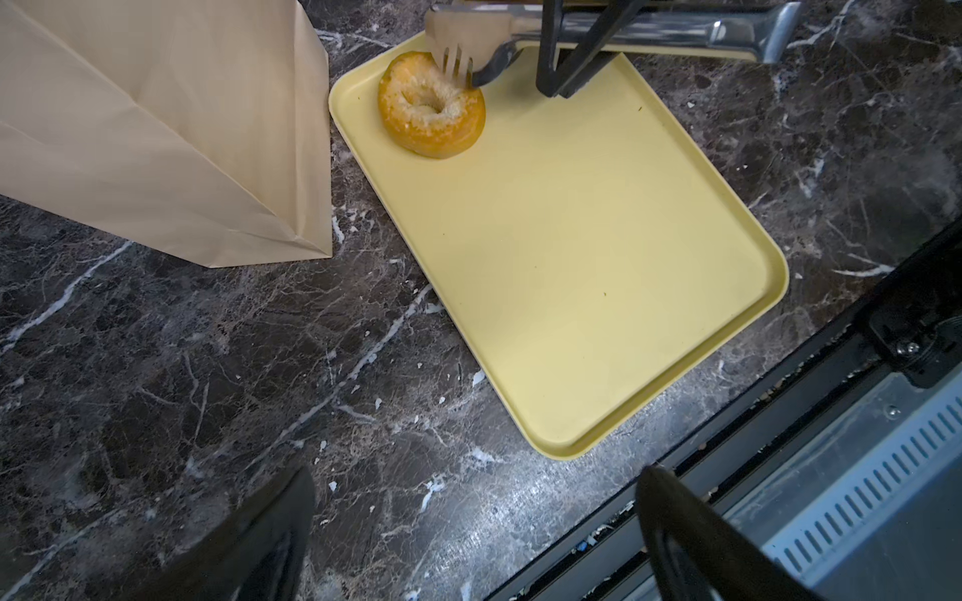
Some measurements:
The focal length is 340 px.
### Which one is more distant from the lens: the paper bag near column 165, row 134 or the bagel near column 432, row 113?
The more distant is the bagel.

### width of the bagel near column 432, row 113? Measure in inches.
I'd put it at 3.9 inches.

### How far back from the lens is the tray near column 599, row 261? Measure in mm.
About 305 millimeters.

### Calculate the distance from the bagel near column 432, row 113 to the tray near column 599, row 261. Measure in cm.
It comes to 19.7 centimeters.

